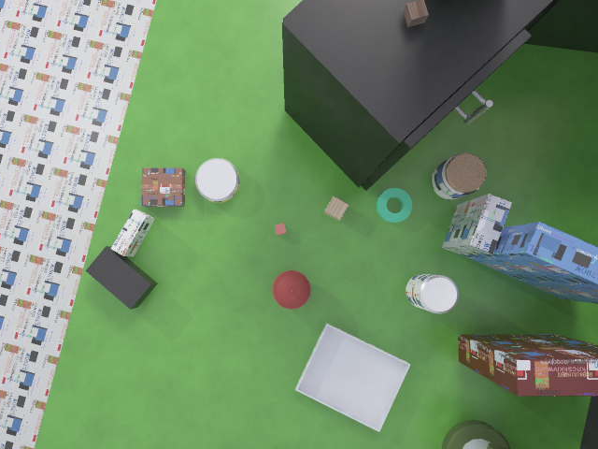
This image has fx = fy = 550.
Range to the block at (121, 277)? Around 102.1 cm.
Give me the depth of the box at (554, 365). Its depth is about 80.7 cm.
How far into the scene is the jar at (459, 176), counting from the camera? Maybe 99.6 cm.
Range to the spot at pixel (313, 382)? Somewhere near 106.5 cm.
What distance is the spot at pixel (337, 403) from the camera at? Close to 106.3 cm.
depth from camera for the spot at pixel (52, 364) 183.8 cm, roughly.
